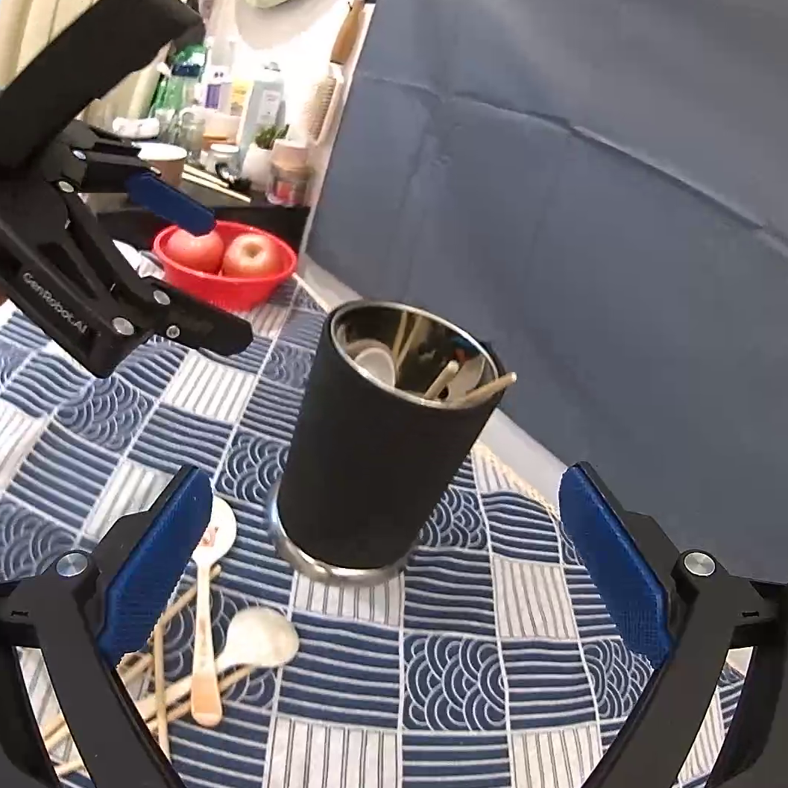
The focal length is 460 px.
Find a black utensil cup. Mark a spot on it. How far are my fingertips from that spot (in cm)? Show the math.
Where the fingertips would meet: pixel (383, 470), depth ≈ 12.9 cm
Black utensil cup: pixel (374, 458), depth ≈ 22.9 cm
Forward = object depth − fingertip depth = 22.9 − 12.9 = 10.0 cm
Right of the fingertips ≈ -0.4 cm
Down from the fingertips ≈ 2.2 cm
Total distance = √(forward² + right² + down²) = √(10.0² + (-0.4)² + 2.2²) = 10.2 cm
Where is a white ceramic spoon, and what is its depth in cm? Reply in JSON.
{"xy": [221, 531], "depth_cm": 27.7}
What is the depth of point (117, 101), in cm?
89.9
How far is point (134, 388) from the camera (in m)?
0.368
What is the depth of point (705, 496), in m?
0.336
